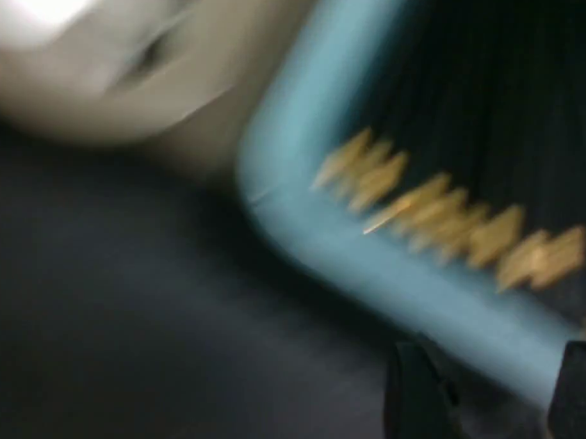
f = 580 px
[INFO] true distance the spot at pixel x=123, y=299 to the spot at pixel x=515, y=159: 19 cm
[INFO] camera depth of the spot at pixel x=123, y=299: 23 cm
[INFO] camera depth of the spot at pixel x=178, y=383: 23 cm
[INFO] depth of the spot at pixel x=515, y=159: 29 cm
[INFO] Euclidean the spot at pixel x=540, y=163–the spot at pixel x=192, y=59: 17 cm
